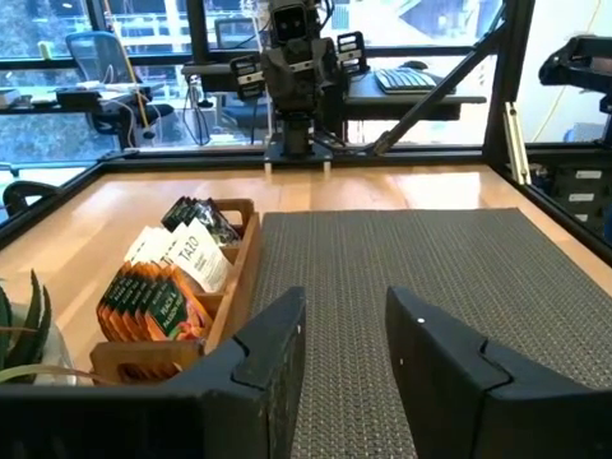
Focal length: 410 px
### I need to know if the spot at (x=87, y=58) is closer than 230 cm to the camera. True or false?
false

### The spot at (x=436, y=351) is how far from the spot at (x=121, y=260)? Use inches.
I'd say 18.6 in.

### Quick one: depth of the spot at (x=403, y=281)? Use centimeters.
42.5 cm from the camera.

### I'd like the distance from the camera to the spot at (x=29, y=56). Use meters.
I'd estimate 3.088 m.

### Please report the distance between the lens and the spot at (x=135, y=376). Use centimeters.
Around 26.7 cm.

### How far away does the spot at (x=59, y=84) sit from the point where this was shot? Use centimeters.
The spot at (x=59, y=84) sits about 316.5 cm away.

